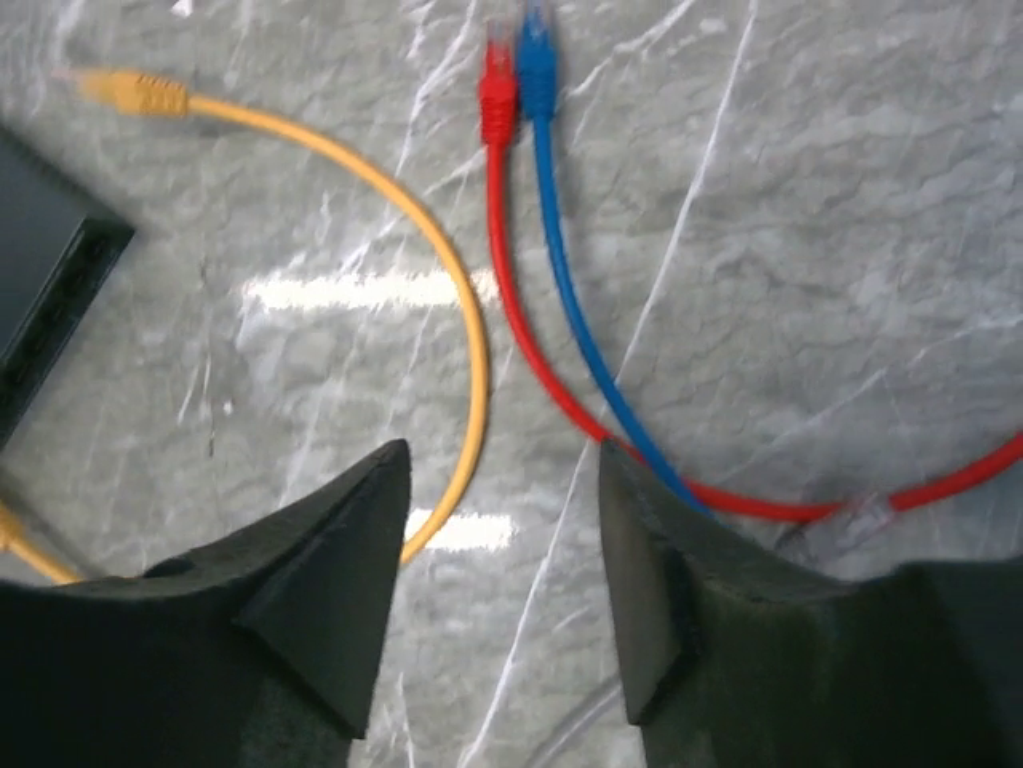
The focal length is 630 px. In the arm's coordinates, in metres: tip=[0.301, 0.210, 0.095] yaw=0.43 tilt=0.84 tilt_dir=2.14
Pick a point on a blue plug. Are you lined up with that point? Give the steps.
Blue plug: pixel (539, 64)
Where the gripper would land, going straight down: (548, 420)
Offset right in the picture ≈ -0.001 m
Offset up in the picture ≈ 0.125 m
Picture right, in the arm's axes = (cos(yaw), sin(yaw)) = (cos(0.43), sin(0.43)) = (0.909, 0.417)
Picture up, in the arm's axes = (-sin(yaw), cos(yaw)) = (-0.417, 0.909)
Move = offset right · picture right + offset up · picture up = -0.001 · (0.909, 0.417) + 0.125 · (-0.417, 0.909) = (-0.053, 0.113) m
New position = tip + move = (0.301, 0.210) + (-0.053, 0.113) = (0.248, 0.323) m
Length of the move = √((-0.053)² + 0.113²) = 0.125 m
Lined up (within 0.02 m)? 0.125 ≥ 0.02, so no
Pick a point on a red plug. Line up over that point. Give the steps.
Red plug: pixel (501, 90)
Where the gripper would land, going straight down: (548, 420)
Offset right in the picture ≈ -0.014 m
Offset up in the picture ≈ 0.118 m
Picture right, in the arm's axes = (cos(yaw), sin(yaw)) = (cos(0.43), sin(0.43)) = (0.909, 0.417)
Picture up, in the arm's axes = (-sin(yaw), cos(yaw)) = (-0.417, 0.909)
Move = offset right · picture right + offset up · picture up = -0.014 · (0.909, 0.417) + 0.118 · (-0.417, 0.909) = (-0.062, 0.101) m
New position = tip + move = (0.301, 0.210) + (-0.062, 0.101) = (0.239, 0.311) m
Length of the move = √((-0.062)² + 0.101²) = 0.119 m
Lined up already (within 0.02 m)? 0.119 ≥ 0.02, so no
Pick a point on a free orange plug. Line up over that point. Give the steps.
Free orange plug: pixel (136, 92)
Where the gripper would land, going straight down: (548, 420)
Offset right in the picture ≈ -0.142 m
Offset up in the picture ≈ 0.118 m
Picture right, in the arm's axes = (cos(yaw), sin(yaw)) = (cos(0.43), sin(0.43)) = (0.909, 0.417)
Picture up, in the arm's axes = (-sin(yaw), cos(yaw)) = (-0.417, 0.909)
Move = offset right · picture right + offset up · picture up = -0.142 · (0.909, 0.417) + 0.118 · (-0.417, 0.909) = (-0.178, 0.048) m
New position = tip + move = (0.301, 0.210) + (-0.178, 0.048) = (0.123, 0.258) m
Length of the move = √((-0.178)² + 0.048²) = 0.184 m
Lined up already (within 0.02 m)? 0.184 ≥ 0.02, so no
